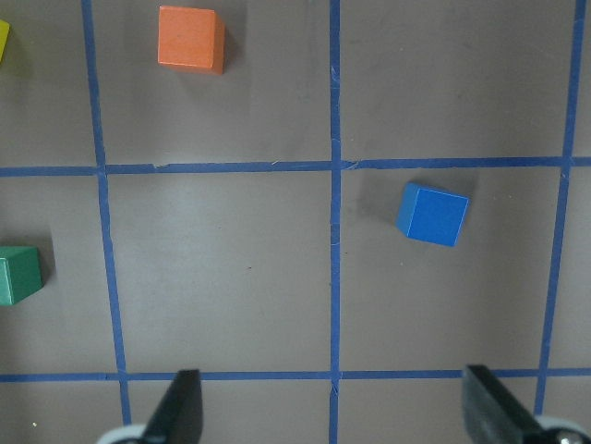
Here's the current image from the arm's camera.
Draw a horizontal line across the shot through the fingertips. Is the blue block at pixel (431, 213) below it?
no
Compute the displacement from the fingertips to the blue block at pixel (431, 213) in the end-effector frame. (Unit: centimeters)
11 centimeters right / 4 centimeters up / 25 centimeters forward
